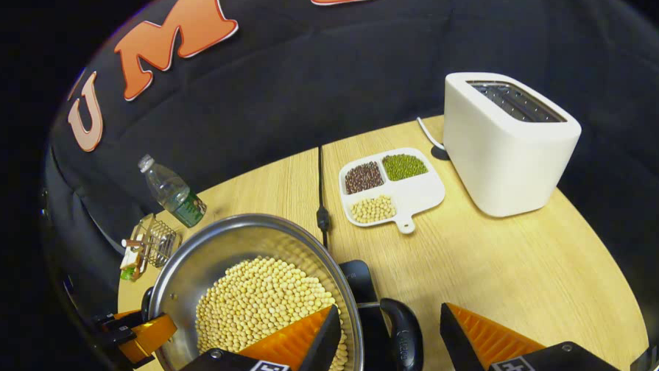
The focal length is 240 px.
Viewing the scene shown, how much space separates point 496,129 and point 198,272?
14.45 inches

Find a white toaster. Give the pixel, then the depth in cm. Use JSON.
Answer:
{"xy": [506, 140], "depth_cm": 17.0}

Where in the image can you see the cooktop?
(356, 272)

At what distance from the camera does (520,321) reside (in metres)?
0.14

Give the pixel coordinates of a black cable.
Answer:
(319,180)

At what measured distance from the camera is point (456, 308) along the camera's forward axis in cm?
11.3

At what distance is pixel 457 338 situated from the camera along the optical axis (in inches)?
3.35

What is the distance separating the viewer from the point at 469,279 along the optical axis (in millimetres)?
206

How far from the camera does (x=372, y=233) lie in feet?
0.96

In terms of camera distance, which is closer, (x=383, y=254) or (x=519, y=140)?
(x=519, y=140)

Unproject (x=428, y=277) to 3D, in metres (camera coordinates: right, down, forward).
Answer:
(0.107, 0.117, 0.226)

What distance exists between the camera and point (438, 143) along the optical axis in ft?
1.29

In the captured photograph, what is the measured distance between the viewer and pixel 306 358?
0.08 meters

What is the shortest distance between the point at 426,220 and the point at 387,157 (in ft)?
0.47

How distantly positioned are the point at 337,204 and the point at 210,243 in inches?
7.60

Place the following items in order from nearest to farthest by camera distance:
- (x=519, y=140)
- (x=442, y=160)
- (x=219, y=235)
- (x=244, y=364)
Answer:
(x=244, y=364), (x=519, y=140), (x=219, y=235), (x=442, y=160)

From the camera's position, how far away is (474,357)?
6.1 cm

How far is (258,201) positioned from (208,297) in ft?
0.75

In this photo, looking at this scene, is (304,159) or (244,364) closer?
(244,364)

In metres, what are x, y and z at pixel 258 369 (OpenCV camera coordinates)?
(-0.035, 0.077, 0.062)
